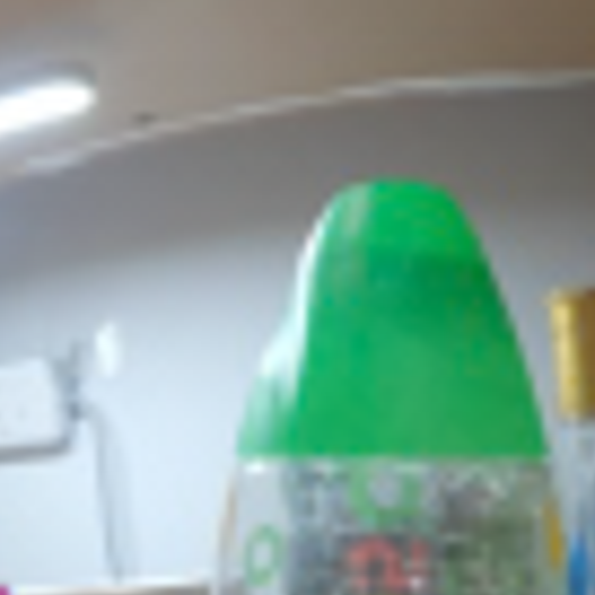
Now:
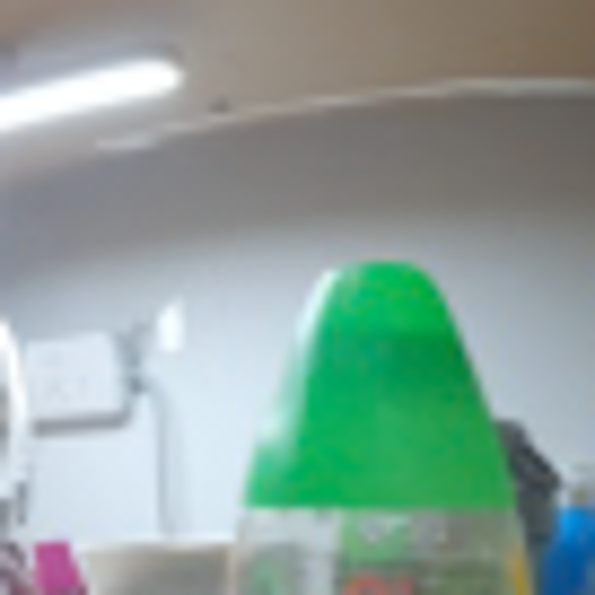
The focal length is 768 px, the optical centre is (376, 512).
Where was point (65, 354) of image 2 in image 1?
[2, 381]
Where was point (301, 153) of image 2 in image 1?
[234, 163]
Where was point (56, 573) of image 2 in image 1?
out of view
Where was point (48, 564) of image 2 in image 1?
out of view
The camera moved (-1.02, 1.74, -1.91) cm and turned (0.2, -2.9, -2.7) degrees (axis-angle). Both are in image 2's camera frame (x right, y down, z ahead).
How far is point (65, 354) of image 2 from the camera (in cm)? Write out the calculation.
In image 1: (2, 381)
Lens distortion: too large to triangulate
Depth ≈ 64.9 cm
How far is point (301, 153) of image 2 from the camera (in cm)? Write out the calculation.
In image 1: (234, 163)
Lens distortion: too large to triangulate
Depth ≈ 61.6 cm
